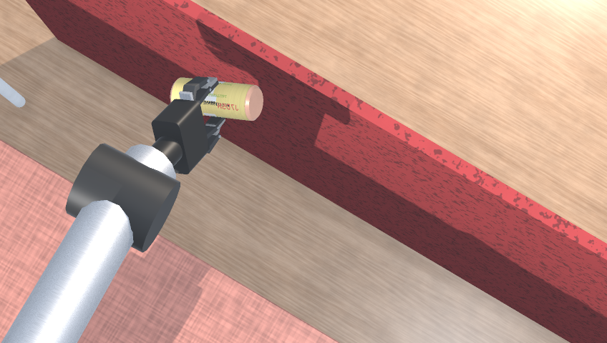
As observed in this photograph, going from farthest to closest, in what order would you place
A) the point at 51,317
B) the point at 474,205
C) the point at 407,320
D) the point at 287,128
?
1. the point at 407,320
2. the point at 287,128
3. the point at 474,205
4. the point at 51,317

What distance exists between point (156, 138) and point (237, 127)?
0.869m

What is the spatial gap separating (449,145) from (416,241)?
1.062ft

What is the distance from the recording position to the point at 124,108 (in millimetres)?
2869

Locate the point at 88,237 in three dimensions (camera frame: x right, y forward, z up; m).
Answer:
(-0.271, 1.499, -0.083)

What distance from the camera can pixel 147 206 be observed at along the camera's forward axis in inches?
60.24

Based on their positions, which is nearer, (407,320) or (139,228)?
(139,228)

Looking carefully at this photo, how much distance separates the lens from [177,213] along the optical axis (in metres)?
2.838

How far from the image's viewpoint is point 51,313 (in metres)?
1.438

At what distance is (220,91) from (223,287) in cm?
36.0

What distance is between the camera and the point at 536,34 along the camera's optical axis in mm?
2902

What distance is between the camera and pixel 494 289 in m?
2.662

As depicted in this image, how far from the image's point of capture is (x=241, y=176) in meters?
2.850

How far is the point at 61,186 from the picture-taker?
1956 mm

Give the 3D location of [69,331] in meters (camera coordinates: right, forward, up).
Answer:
(-0.284, 1.444, -0.194)

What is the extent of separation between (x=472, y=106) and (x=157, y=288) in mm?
1193

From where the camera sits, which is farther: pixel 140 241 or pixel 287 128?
pixel 287 128

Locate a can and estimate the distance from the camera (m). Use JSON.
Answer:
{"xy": [227, 100], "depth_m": 1.739}
